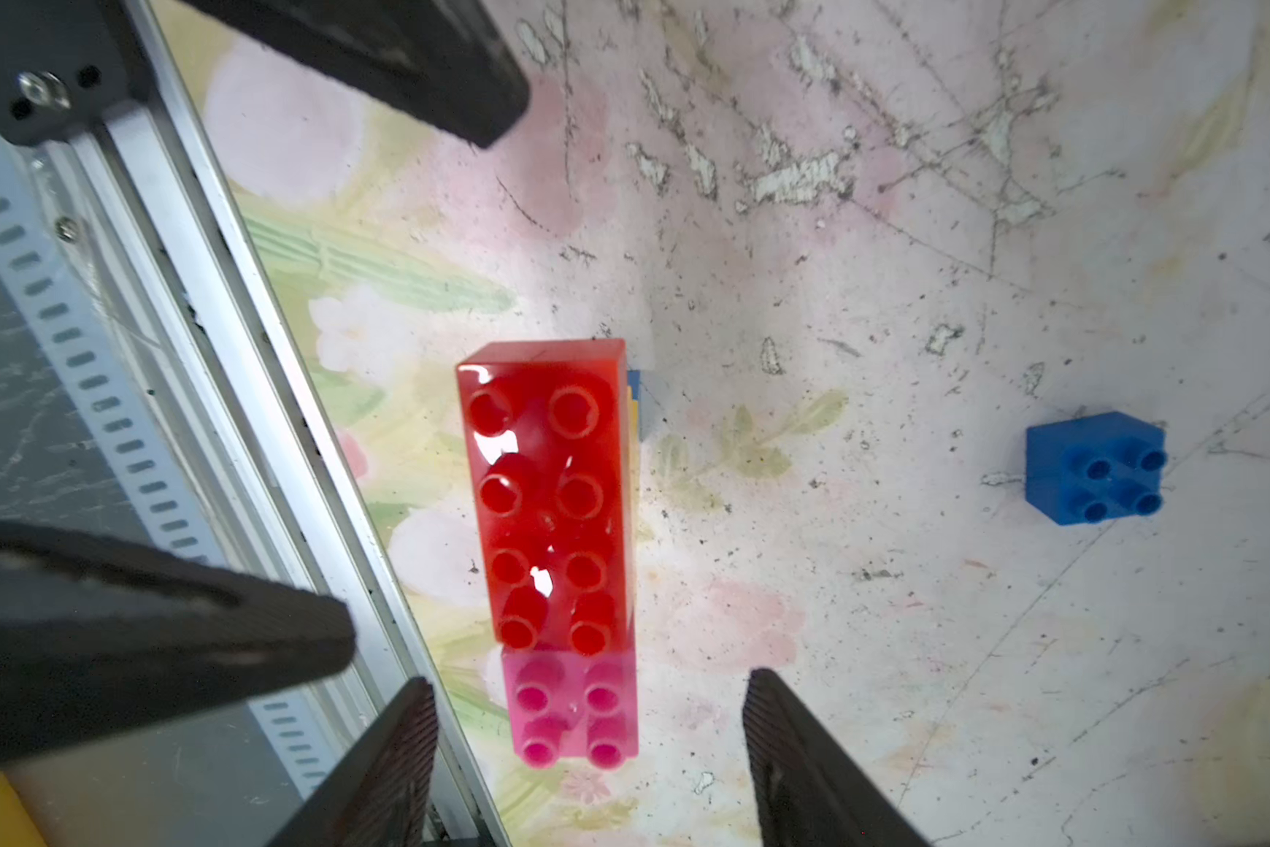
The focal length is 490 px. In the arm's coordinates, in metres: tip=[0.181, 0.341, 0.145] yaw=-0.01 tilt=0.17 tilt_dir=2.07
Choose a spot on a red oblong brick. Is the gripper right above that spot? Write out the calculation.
Red oblong brick: at (546, 491)
Going straight down, the gripper lands at: (593, 655)
Gap right in the picture ≈ -0.010 m
Gap up in the picture ≈ 0.036 m
Picture right, in the arm's axes = (cos(yaw), sin(yaw)) = (cos(-0.01), sin(-0.01)) = (1.000, -0.010)
Picture up, in the arm's axes = (-sin(yaw), cos(yaw)) = (0.010, 1.000)
Move = gap right × picture right + gap up × picture up = -0.010 × (1.000, -0.010) + 0.036 × (0.010, 1.000) = (-0.010, 0.036) m
New position = tip + move = (0.181, 0.341) + (-0.010, 0.036) = (0.171, 0.377) m
Distance to move = √((-0.010)² + 0.036²) = 0.037 m
Lined up (within 0.02 m)? 0.037 ≥ 0.02, so no
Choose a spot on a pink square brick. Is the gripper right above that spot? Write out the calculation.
Pink square brick: at (568, 710)
Going straight down, the gripper lands at: (593, 655)
Gap right in the picture ≈ -0.006 m
Gap up in the picture ≈ -0.017 m
Picture right, in the arm's axes = (cos(yaw), sin(yaw)) = (cos(-0.01), sin(-0.01)) = (1.000, -0.010)
Picture up, in the arm's axes = (-sin(yaw), cos(yaw)) = (0.010, 1.000)
Move = gap right × picture right + gap up × picture up = -0.006 × (1.000, -0.010) + (-0.017) × (0.010, 1.000) = (-0.006, -0.017) m
New position = tip + move = (0.181, 0.341) + (-0.006, -0.017) = (0.175, 0.324) m
Distance to move = √((-0.006)² + (-0.017)²) = 0.018 m
Lined up (within 0.02 m)? 0.018 < 0.02, so yes
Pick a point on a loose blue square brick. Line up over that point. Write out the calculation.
Loose blue square brick: at (1092, 469)
Going straight down, the gripper lands at: (593, 655)
Gap right in the picture ≈ 0.176 m
Gap up in the picture ≈ 0.011 m
Picture right, in the arm's axes = (cos(yaw), sin(yaw)) = (cos(-0.01), sin(-0.01)) = (1.000, -0.010)
Picture up, in the arm's axes = (-sin(yaw), cos(yaw)) = (0.010, 1.000)
Move = gap right × picture right + gap up × picture up = 0.176 × (1.000, -0.010) + 0.011 × (0.010, 1.000) = (0.176, 0.009) m
New position = tip + move = (0.181, 0.341) + (0.176, 0.009) = (0.357, 0.350) m
Distance to move = √(0.176² + 0.009²) = 0.176 m
Already lined up (within 0.02 m)? 0.176 ≥ 0.02, so no
